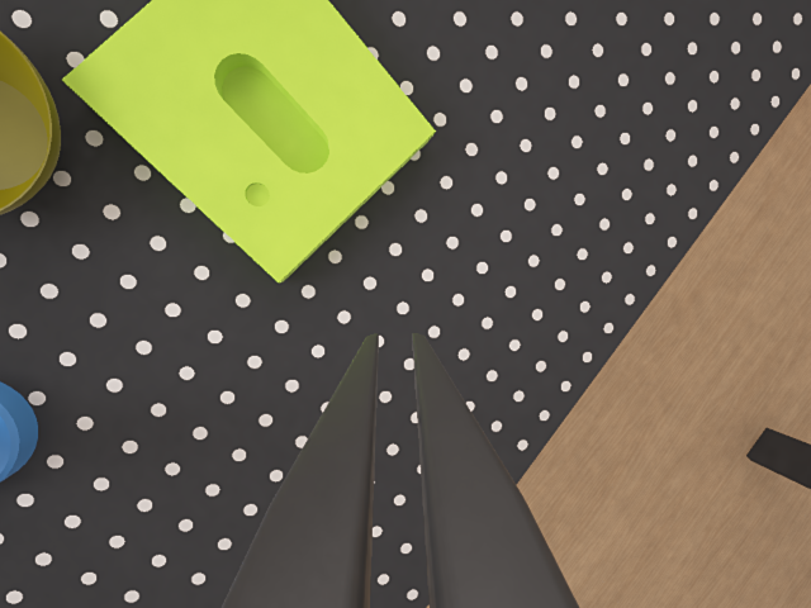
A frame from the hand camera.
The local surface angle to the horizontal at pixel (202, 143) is 0°.
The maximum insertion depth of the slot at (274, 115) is 1.7 cm.
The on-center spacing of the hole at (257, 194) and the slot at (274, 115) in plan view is 5.9 cm.
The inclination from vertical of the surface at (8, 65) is 45°.
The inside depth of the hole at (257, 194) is 0.4 cm.
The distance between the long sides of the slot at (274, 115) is 3.9 cm.
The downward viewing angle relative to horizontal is 77°.
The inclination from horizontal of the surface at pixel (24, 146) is 0°.
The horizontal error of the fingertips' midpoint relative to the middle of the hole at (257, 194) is 10.9 cm.
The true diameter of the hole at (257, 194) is 1.7 cm.
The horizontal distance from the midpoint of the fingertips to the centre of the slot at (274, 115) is 14.9 cm.
